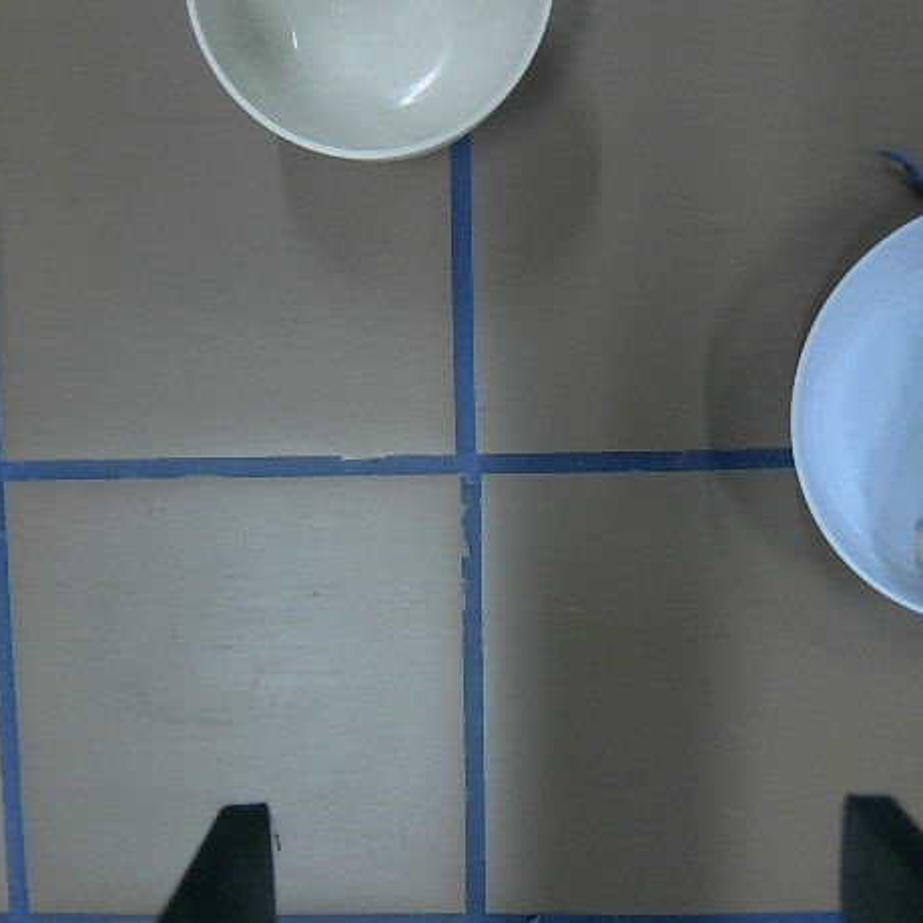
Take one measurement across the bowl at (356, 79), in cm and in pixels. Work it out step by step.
Actual size: about 12.1 cm
Edge pixels: (221, 80), (516, 80)
Size in pixels = 516 - 221 = 295 px
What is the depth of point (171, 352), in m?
0.462
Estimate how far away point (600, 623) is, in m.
0.469
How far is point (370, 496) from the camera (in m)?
0.466
